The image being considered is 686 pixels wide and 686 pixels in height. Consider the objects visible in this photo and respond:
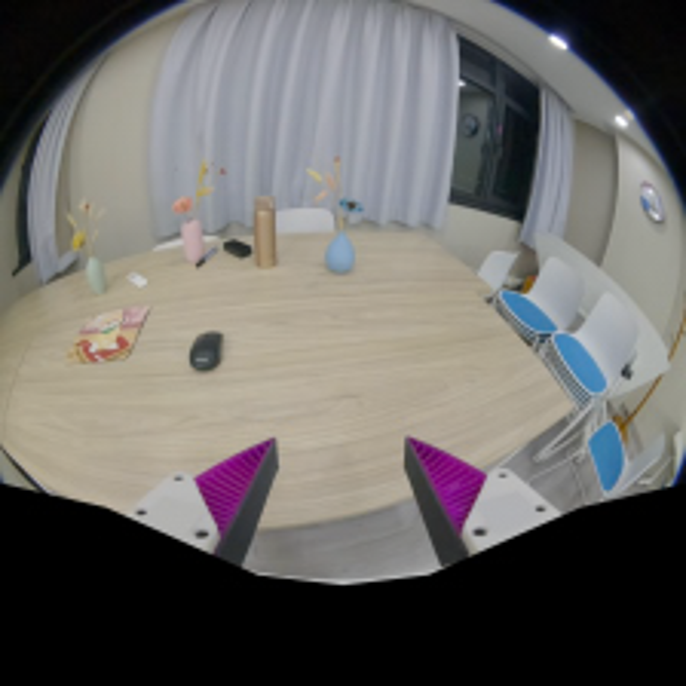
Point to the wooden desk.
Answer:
(338, 353)

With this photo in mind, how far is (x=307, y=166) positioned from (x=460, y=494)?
57.79 inches

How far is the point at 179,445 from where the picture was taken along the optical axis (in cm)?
32.8

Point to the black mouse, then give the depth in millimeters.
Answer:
[206, 350], 439 millimeters

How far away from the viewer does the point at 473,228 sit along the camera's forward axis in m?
1.767

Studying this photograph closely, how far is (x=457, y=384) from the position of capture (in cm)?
49.5

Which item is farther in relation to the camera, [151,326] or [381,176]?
[381,176]

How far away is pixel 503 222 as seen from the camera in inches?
71.00

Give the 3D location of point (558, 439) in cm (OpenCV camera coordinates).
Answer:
(117.8, 53.3, 101.7)

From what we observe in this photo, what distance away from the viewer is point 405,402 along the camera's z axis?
0.450m

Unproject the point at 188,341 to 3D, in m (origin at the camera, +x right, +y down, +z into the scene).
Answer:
(-0.326, -0.001, 0.497)

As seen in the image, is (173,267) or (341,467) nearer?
(341,467)

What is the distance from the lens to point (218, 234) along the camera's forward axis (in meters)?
1.273

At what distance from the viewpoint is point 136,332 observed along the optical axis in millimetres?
490

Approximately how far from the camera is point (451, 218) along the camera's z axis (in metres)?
1.667

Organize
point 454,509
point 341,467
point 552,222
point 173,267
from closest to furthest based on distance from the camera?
point 454,509 → point 341,467 → point 173,267 → point 552,222

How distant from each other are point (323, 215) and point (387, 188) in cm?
39.0

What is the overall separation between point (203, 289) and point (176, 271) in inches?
7.68

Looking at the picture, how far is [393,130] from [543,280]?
54.36 inches
